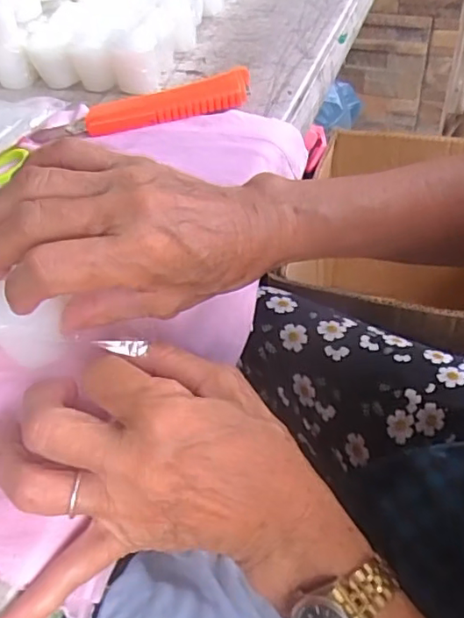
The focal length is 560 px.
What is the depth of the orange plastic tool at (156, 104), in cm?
43.3
